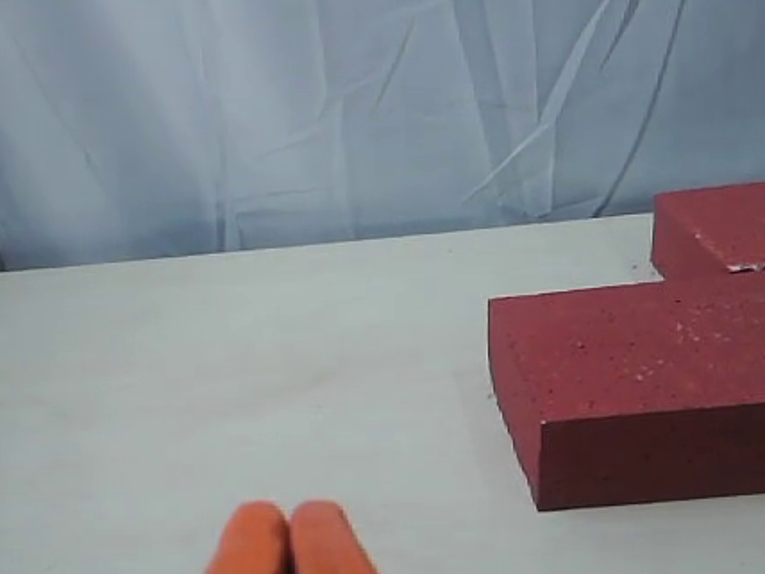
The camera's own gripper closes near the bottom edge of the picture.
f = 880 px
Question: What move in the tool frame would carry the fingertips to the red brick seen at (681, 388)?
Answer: 17.6 centimetres right; 8.6 centimetres down; 25.6 centimetres forward

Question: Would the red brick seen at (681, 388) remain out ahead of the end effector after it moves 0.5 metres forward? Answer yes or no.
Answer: no

